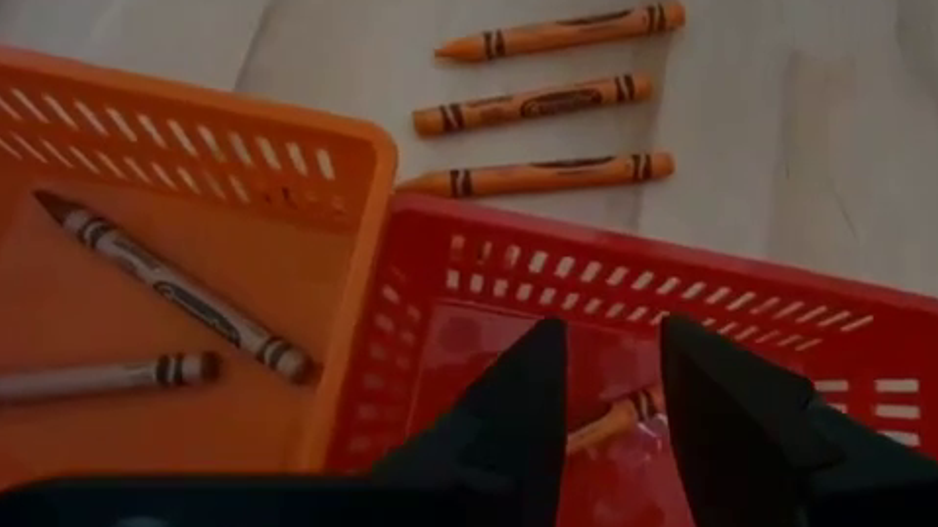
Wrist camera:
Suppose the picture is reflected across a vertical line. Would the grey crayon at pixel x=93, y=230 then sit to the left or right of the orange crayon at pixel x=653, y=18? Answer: Right.
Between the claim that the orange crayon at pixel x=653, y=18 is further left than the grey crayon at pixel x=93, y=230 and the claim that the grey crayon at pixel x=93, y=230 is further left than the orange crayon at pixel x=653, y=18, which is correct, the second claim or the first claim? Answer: The second claim.
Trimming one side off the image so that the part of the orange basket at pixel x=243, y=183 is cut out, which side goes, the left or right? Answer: Left.
